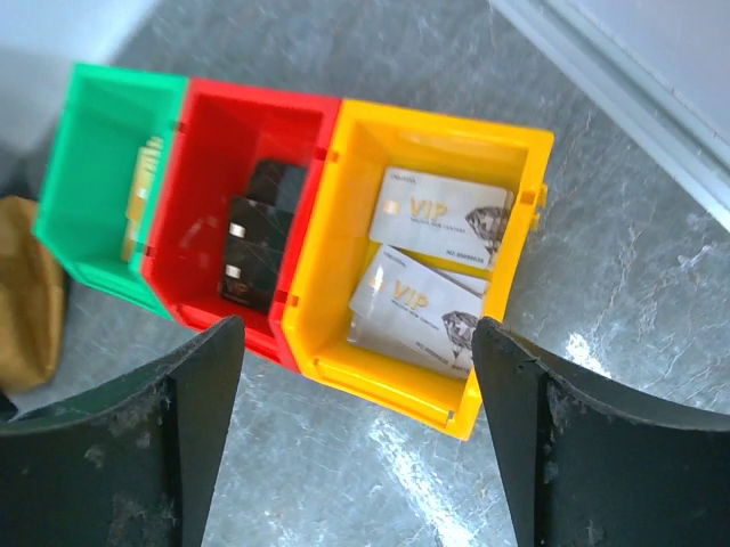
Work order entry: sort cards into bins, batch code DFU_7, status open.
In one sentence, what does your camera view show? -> Three joined plastic bins in green, red and yellow sit on a mottled grey surface, holding card-like items, with dark gripper fingers at the bottom of the view.
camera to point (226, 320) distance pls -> 140 mm
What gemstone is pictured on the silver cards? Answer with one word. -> Diamond
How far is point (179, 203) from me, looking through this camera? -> 314 mm
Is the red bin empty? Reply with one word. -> No
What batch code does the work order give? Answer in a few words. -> Batch code DFU_7
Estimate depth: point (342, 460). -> 335 mm
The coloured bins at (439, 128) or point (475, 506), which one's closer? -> The coloured bins at (439, 128)
